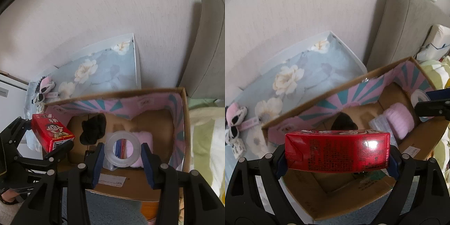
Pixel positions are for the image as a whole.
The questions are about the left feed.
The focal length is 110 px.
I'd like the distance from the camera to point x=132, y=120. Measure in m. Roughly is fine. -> approx. 0.23 m
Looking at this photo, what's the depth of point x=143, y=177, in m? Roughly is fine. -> approx. 0.16 m
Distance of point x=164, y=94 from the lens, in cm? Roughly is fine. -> approx. 14 cm
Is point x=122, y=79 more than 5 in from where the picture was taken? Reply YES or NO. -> YES
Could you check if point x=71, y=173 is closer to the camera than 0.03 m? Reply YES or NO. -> NO
